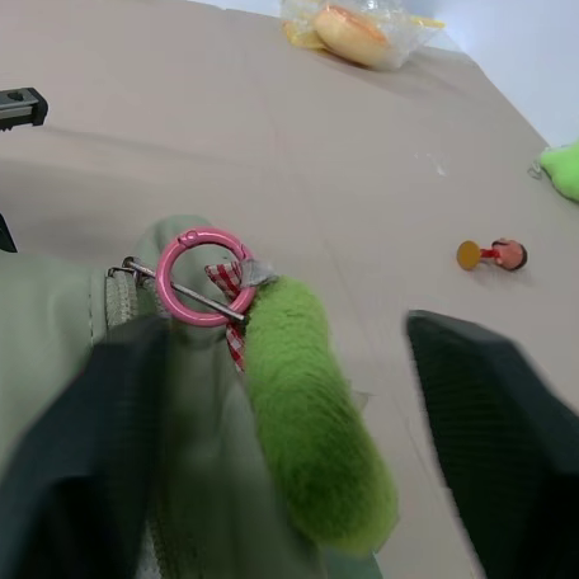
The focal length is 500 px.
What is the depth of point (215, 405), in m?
0.103
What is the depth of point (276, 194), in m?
0.414
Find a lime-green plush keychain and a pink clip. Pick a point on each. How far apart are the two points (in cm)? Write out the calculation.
Lime-green plush keychain: at (329, 471), depth ≈ 8.3 cm
Pink clip: at (197, 236), depth ≈ 11.8 cm
Difference in the image plane ≈ 4.8 cm
Depth difference = 11.8 - 8.3 = 3.5 cm
Total distance = sqrt(difference in the image plane^2 + depth difference^2) = sqrt(4.8^2 + 3.5^2) = 5.9 cm
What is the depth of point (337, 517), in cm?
8.2
